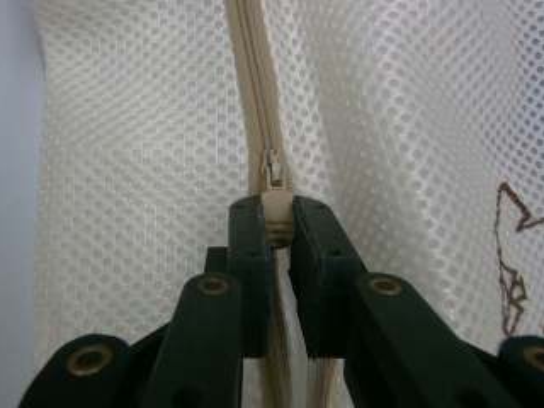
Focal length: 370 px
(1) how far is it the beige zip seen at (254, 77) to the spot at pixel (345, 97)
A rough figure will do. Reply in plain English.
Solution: The 3D distance between the beige zip seen at (254, 77) and the spot at pixel (345, 97) comes to 1 inch.
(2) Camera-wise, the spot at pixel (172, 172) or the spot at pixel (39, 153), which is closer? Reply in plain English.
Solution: In the depth comparison of the spot at pixel (172, 172) and the spot at pixel (39, 153), the closer one is the spot at pixel (172, 172).
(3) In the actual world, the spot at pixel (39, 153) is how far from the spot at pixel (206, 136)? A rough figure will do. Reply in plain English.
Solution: A straight line from the spot at pixel (39, 153) to the spot at pixel (206, 136) would be 3 inches long.
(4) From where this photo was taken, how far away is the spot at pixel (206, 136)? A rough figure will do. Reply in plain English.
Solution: The picture puts the spot at pixel (206, 136) at a depth of 4 inches.
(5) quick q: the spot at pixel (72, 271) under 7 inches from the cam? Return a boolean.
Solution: true
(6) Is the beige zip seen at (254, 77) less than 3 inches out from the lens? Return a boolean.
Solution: false
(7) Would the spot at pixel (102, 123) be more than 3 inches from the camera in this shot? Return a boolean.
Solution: true
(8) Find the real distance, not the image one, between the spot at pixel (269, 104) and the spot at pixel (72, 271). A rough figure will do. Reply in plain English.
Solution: The spot at pixel (269, 104) and the spot at pixel (72, 271) are 3 inches apart.
